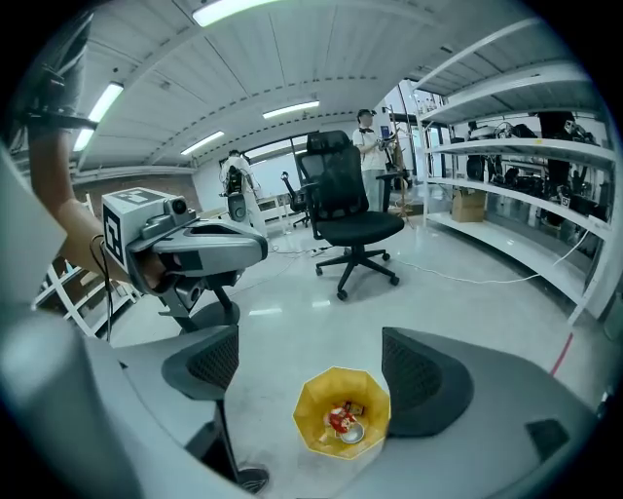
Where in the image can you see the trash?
(341,420)

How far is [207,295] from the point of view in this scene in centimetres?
149.1

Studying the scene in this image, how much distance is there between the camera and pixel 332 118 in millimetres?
3853

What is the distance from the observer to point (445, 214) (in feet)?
5.332

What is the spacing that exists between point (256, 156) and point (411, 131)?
586.5 centimetres

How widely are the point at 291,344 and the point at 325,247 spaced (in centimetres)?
142.0

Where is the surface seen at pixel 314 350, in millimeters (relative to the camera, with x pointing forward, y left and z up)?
(772, -26, -566)

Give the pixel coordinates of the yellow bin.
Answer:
(311,401)

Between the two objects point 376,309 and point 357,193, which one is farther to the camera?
point 357,193

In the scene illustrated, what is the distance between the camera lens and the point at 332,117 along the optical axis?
382.8cm

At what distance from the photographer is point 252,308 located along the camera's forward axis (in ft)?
3.975

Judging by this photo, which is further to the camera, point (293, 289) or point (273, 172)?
point (273, 172)

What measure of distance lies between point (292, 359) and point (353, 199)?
4.199 feet

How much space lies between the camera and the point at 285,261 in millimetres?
1900

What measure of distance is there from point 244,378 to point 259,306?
0.624 metres

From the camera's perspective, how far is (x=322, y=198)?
47.49 inches

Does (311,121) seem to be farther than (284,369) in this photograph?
Yes

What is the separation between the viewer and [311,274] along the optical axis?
4.933ft

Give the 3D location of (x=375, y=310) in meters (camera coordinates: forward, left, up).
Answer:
(0.918, -0.439, -0.386)
